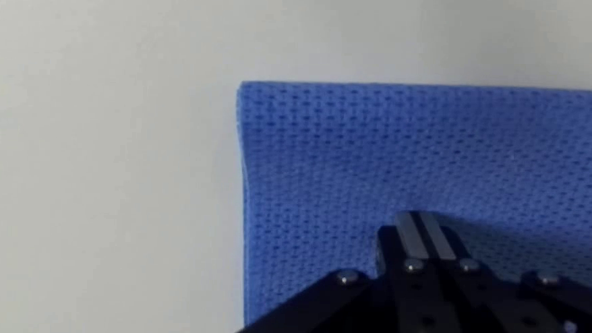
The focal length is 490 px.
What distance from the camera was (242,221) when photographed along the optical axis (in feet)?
0.585

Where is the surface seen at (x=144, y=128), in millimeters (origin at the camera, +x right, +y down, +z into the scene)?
(-49, -12, 167)

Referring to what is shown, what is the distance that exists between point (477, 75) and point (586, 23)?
0.036 meters

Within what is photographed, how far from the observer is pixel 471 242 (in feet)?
0.552

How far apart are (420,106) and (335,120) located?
0.088 feet

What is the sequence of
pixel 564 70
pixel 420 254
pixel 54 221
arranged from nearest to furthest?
pixel 420 254 → pixel 564 70 → pixel 54 221

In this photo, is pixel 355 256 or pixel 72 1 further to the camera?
pixel 355 256

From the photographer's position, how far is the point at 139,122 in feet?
0.546

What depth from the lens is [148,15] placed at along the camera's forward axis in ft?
0.500

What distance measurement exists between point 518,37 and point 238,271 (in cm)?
12.8

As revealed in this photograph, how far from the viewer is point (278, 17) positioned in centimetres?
15.1

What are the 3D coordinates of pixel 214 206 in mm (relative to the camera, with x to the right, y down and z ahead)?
(-29, 15, 179)

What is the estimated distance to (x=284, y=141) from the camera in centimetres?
16.0

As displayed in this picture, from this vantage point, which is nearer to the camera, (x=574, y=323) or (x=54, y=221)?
(x=574, y=323)

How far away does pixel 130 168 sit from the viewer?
174mm

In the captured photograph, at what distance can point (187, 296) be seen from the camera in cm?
19.6

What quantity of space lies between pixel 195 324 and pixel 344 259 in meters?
0.071

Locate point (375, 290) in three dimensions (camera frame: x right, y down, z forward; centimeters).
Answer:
(2.0, 3.1, 12.1)

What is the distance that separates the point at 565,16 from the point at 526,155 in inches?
1.72

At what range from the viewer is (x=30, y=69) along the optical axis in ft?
0.526

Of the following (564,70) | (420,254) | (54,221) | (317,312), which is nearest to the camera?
(317,312)

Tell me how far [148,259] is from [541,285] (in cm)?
13.7

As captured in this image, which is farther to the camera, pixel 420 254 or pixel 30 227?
pixel 30 227
